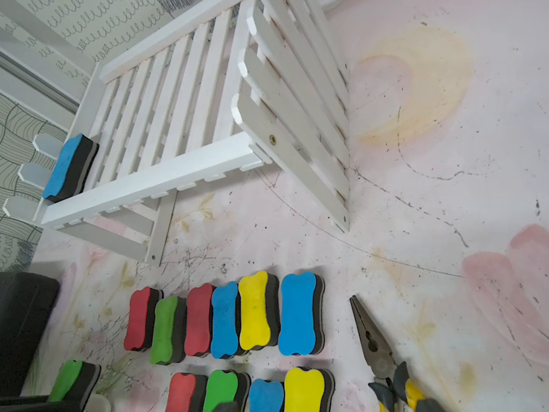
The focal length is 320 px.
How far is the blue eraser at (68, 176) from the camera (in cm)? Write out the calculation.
Physical size ≈ 7.0 cm
Edges: (57, 202), (86, 137)
Size in the image = √((86 - 57)² + (202 - 137)²) = 71 px
Depth = focal length × physical size / size in the image = 320 × 7.0 / 71 = 31.5 cm
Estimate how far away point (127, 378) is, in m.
0.396
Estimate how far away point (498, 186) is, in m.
0.267
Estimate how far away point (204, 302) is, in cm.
35.3
